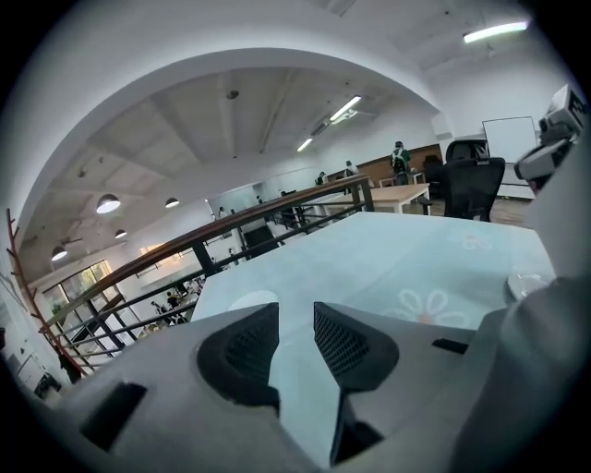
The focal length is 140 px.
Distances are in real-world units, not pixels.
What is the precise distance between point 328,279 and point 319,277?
29 mm

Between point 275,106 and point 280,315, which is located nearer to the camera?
point 280,315

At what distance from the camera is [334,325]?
0.244ft

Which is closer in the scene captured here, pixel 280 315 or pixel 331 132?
pixel 280 315

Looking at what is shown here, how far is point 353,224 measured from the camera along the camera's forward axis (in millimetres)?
712

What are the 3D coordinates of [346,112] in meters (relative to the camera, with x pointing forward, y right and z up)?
(3.025, 1.451, 3.476)

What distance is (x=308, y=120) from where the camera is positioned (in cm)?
411.0

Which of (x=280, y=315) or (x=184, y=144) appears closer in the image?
(x=280, y=315)

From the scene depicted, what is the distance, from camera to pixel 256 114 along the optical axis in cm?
316.7

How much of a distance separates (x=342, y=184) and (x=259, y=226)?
6077 mm

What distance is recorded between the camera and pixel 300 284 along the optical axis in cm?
37.9

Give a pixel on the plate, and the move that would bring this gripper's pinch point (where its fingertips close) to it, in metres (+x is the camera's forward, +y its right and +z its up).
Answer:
(254, 299), offset (0.249, -0.121, -0.125)

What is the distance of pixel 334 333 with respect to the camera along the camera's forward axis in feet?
0.24

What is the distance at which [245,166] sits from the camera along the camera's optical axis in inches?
212.20

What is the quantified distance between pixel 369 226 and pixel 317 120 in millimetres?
5513

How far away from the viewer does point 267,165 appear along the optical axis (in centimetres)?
568.7

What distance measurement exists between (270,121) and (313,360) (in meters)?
5.08

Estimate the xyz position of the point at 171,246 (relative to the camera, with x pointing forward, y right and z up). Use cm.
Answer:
(60.5, -66.6, -5.7)
